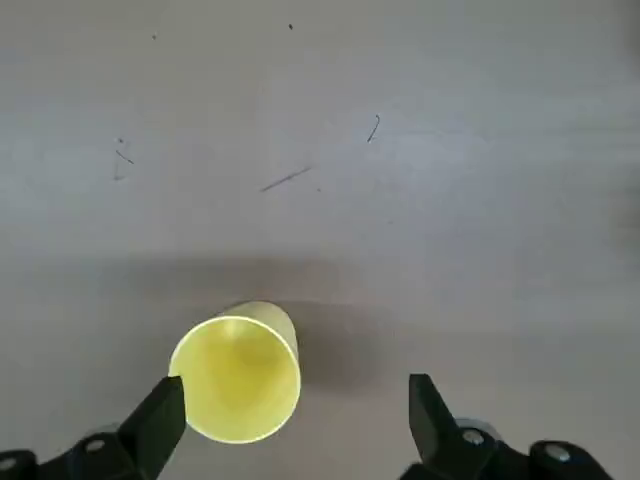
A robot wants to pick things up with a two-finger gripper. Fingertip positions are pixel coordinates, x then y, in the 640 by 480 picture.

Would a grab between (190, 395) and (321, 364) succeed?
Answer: Yes

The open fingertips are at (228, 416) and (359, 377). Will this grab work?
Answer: No

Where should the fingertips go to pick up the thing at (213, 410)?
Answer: [[209, 305], [312, 360]]

